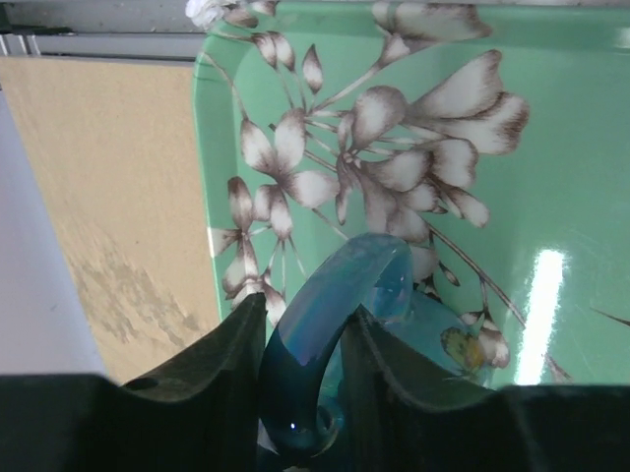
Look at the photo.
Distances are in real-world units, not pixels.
Input: distance the spot at (131, 118) and the spot at (61, 288)
Round it.
Output: 10 inches
Input: The spot at (64, 350): more than 43 inches from the lens or not?
Output: no
Input: which of the spot at (312, 177) and the spot at (509, 213) does the camera see from farther away
Output: the spot at (312, 177)
Input: Say the depth of the spot at (583, 362). Round it.
Output: 7 inches
Input: So how far away from us is the spot at (576, 334) in this picture? Round it.
Output: 6 inches
Input: I want to know how far the spot at (61, 288) is from the camera. Round it.
Output: 17 inches
Input: Quick one: depth of the spot at (131, 118)? Round it.
Output: 10 inches
Input: Measure the straight-line distance from the spot at (64, 350) to the spot at (312, 177). Round it.
Output: 16 inches
